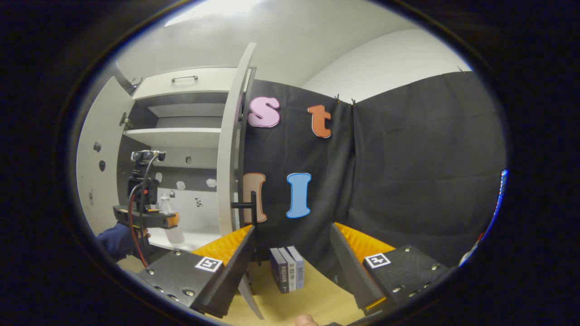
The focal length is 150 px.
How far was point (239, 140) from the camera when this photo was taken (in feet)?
1.312

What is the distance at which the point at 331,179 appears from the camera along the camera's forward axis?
861mm

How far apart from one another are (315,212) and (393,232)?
0.509m

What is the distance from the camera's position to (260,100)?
778mm

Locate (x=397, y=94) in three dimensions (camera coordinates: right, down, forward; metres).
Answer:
(0.698, -0.528, 0.647)

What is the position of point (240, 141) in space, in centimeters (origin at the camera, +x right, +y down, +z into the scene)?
(-14.7, -8.0, 40.1)

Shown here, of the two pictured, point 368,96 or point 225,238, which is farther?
point 368,96

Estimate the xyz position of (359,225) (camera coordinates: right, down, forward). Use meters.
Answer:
(0.432, 0.424, 0.767)

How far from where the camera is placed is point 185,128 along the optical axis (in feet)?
1.155

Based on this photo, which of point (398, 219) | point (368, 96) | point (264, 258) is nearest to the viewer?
point (398, 219)

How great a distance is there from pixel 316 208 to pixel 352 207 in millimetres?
241

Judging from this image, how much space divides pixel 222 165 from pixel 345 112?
1.064 m

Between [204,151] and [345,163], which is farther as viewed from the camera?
[345,163]

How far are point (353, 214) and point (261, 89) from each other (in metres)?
1.089

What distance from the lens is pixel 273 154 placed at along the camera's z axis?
791 millimetres

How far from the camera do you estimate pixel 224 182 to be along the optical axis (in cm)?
15.4

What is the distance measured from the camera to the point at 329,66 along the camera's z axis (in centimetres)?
135.4

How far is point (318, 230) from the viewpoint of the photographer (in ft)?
2.753

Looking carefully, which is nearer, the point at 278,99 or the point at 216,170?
the point at 216,170

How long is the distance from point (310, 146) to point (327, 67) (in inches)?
55.60

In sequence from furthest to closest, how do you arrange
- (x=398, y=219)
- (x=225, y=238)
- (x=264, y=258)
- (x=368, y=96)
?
(x=368, y=96), (x=264, y=258), (x=398, y=219), (x=225, y=238)

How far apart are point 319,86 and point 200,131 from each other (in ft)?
5.205

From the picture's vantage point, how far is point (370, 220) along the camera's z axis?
713 mm
